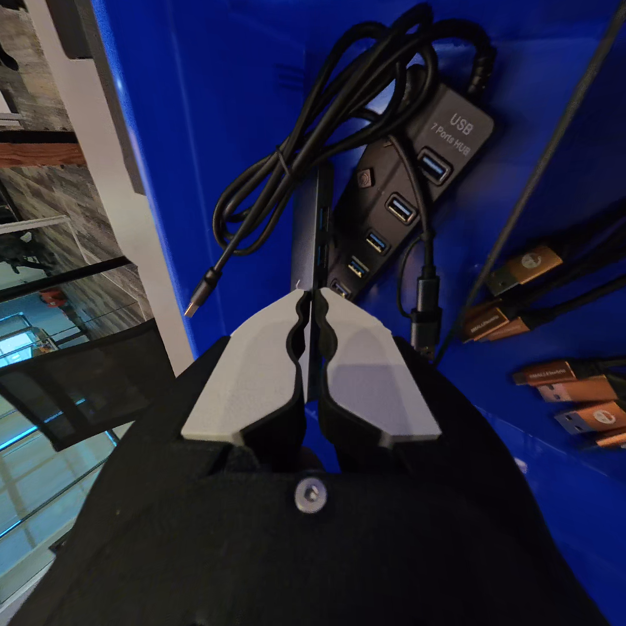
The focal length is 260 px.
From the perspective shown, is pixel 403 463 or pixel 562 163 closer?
pixel 403 463

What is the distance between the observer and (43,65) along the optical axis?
5.835 feet

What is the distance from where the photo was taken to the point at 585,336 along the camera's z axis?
0.428 ft

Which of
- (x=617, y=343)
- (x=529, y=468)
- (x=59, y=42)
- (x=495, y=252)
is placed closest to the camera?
(x=495, y=252)

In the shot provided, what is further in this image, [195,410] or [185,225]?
[185,225]

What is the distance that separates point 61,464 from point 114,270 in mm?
3701

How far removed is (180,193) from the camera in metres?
0.133

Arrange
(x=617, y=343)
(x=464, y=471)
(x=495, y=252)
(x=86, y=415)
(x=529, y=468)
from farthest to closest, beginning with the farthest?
(x=86, y=415)
(x=529, y=468)
(x=617, y=343)
(x=495, y=252)
(x=464, y=471)

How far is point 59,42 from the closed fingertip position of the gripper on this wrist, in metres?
0.442

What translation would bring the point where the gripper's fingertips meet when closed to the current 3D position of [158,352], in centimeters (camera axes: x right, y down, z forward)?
(-54.2, 14.9, 77.7)

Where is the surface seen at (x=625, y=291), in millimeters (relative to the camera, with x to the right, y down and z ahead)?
(136, -9, 115)

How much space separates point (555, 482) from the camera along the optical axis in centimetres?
15.2

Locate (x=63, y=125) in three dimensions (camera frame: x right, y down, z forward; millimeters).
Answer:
(-1912, -1436, 2010)

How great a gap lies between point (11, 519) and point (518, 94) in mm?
6271

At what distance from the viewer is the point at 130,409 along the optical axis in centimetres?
101.2

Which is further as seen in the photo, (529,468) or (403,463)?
(529,468)

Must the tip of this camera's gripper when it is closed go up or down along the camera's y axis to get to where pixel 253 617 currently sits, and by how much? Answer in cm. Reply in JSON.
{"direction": "down", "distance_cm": 5.3}

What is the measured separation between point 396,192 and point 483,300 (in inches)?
3.07

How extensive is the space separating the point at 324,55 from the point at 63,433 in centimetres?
128.2

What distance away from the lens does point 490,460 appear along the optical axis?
5.8cm

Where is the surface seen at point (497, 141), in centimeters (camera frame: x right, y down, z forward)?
(8.3, -7.7, 11.8)

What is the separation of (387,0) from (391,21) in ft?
0.043

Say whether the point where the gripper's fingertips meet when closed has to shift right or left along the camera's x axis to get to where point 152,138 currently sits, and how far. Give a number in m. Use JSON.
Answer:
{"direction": "left", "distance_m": 0.070}

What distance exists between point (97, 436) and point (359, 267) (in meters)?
6.199

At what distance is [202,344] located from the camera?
0.189 metres

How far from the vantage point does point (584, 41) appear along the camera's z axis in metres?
0.092

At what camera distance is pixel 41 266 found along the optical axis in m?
4.928
